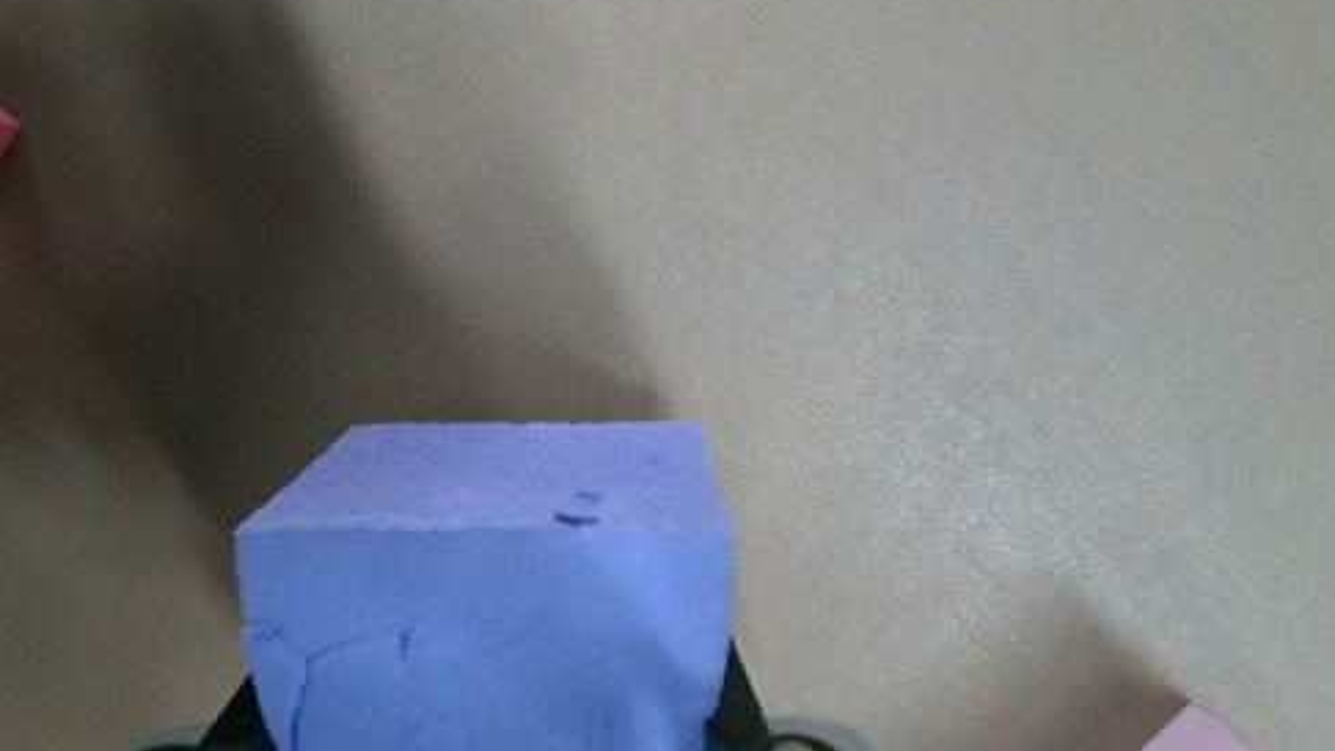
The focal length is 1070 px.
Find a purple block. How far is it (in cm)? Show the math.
Position in the image: (488, 603)
Edges: (254, 675), (719, 675)
Size in the image = 719 − 254 = 465 px
Real size ≈ 5.3 cm
Distance from the camera = focal length × real size / size in the image = 1070 × 5.3 / 465 = 12.2 cm
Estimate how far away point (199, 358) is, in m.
0.196
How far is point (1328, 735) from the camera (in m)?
0.191
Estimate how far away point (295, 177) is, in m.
0.193
